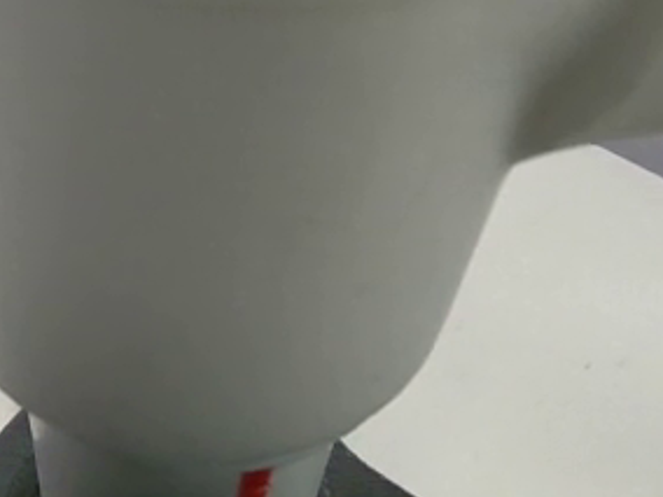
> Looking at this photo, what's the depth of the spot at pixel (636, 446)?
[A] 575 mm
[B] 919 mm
A
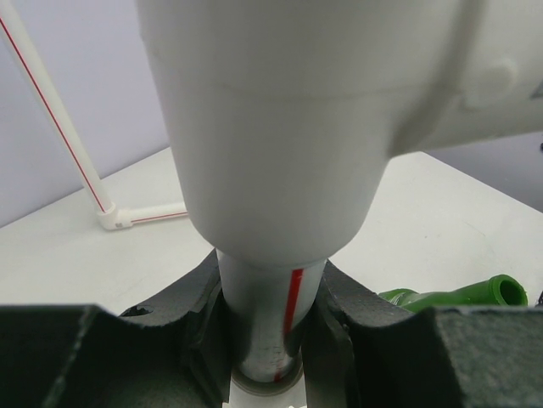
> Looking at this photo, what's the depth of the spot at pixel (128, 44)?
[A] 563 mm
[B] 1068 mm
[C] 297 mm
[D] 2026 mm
A
